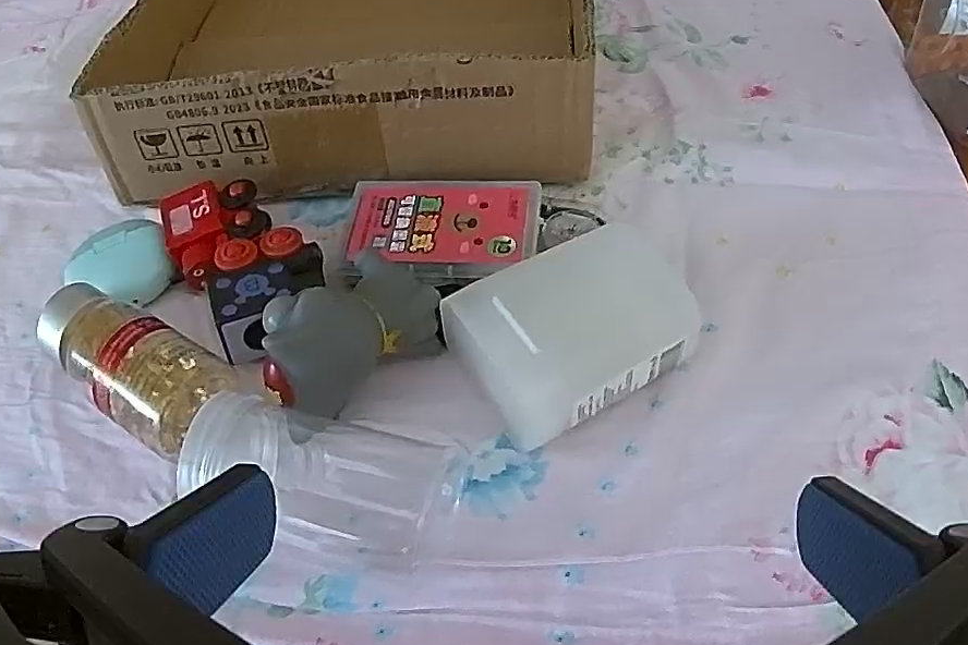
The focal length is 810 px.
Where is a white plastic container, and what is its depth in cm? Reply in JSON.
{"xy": [568, 331], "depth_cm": 29.3}
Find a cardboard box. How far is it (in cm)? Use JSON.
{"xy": [350, 32], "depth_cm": 46.9}
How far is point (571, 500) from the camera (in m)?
0.291
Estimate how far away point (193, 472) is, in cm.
27.2
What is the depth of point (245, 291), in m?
0.315
